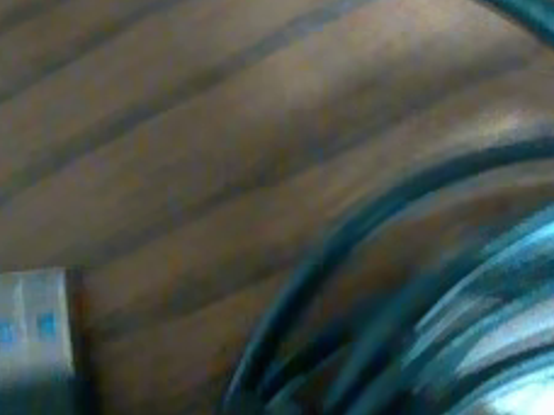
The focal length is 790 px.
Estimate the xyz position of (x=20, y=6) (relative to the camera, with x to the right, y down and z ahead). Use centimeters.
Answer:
(-3.6, -2.9, 11.3)

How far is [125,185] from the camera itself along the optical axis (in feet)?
0.372

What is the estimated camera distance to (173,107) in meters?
0.113

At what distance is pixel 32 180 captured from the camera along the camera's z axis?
113 millimetres

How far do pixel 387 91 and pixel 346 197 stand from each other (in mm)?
17

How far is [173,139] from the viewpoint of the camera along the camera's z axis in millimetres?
113

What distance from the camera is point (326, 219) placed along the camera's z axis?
0.373ft

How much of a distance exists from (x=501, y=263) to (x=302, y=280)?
28 millimetres

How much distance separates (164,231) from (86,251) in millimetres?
11

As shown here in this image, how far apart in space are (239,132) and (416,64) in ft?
0.090

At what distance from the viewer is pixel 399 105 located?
113mm

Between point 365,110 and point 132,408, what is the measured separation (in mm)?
54

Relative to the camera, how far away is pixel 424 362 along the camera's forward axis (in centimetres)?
10.8

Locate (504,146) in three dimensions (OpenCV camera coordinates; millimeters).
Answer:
(33, -9, 113)

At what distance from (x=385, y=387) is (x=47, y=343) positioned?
4.7 cm

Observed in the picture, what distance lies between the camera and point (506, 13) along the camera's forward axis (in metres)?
0.112

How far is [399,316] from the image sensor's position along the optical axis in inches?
4.29

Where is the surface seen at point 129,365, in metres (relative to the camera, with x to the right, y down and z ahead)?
(-0.020, 0.022, 0.115)
